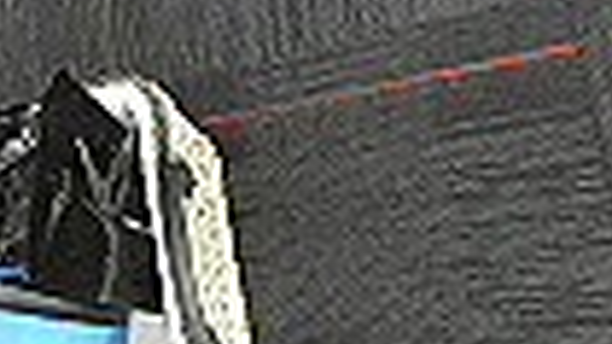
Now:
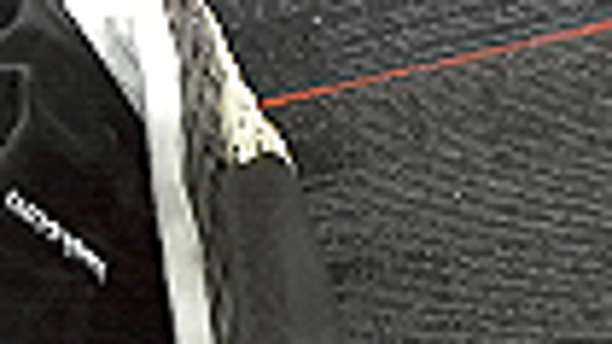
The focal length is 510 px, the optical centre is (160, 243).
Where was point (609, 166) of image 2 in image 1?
[369, 160]
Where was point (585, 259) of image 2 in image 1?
[356, 206]
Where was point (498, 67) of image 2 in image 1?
[323, 107]
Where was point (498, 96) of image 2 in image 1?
[322, 122]
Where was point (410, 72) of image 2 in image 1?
[281, 108]
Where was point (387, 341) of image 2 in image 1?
[265, 250]
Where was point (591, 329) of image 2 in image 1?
[357, 240]
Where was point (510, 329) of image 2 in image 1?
[321, 241]
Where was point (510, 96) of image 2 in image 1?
[328, 122]
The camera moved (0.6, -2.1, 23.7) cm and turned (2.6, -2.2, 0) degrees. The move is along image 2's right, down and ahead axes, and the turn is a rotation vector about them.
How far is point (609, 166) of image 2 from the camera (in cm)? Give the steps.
Match in image 1: (369, 160)
Lens distortion: small
Corrected for the turn = (369, 160) rotated by (-2.6, 2.2, 0) degrees = (391, 182)
Disparity in x = 391 - 609 = -218 px
Pixels from centre = 391 - 160 = 231 px
Depth = (focal length · move right - pixels from centre · move ahead) / disparity = (510 · 0.6 - 231 · 23.7) / (-218) = (306 - 5474.7) / (-218) = -5168.7 / (-218) = 23.7 cm
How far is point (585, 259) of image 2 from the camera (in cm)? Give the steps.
Match in image 1: (356, 206)
Lens distortion: small
Corrected for the turn = (356, 206) rotated by (-2.6, 2.2, 0) degrees = (378, 229)
Disparity in x = 378 - 585 = -207 px
Pixels from centre = 378 - 160 = 218 px
Depth = (focal length · move right - pixels from centre · move ahead) / disparity = (510 · 0.6 - 218 · 23.7) / (-207) = (306 - 5166.6) / (-207) = -4860.6 / (-207) = 23.5 cm
